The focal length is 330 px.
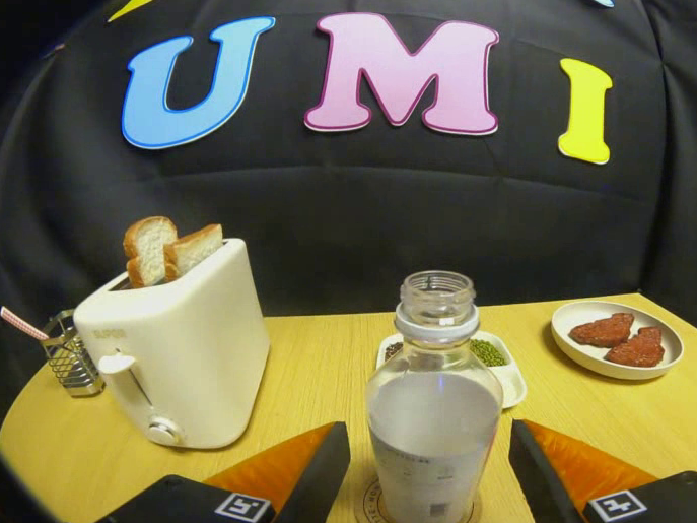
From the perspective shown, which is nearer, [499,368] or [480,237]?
[499,368]

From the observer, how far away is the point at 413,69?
0.486m

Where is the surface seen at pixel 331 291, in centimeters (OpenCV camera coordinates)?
(-3.1, 6.0, 58.4)

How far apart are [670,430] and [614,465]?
9.46 inches

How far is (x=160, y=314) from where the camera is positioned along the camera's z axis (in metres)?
0.192

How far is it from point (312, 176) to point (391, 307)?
30.0 cm

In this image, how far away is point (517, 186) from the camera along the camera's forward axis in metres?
0.559

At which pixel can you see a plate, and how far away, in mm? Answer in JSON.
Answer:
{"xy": [588, 355], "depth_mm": 271}

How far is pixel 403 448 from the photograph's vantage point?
102 millimetres

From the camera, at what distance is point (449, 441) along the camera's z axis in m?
0.097

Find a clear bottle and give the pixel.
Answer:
[434, 412]

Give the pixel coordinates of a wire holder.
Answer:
(68, 357)

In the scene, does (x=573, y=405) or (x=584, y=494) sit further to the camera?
(x=573, y=405)

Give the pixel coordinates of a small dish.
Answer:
(495, 363)

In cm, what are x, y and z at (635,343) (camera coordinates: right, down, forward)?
(34.5, 11.1, 28.2)

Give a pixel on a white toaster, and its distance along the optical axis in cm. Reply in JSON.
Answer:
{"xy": [180, 351], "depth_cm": 20.5}

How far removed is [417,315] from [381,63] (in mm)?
558

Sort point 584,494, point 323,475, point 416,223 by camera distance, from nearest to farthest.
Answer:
point 584,494, point 323,475, point 416,223

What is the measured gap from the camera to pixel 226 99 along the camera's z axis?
478 millimetres

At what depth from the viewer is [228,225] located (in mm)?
538

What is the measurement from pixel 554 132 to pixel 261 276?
0.644 meters

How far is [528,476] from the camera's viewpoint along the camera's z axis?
0.086 m
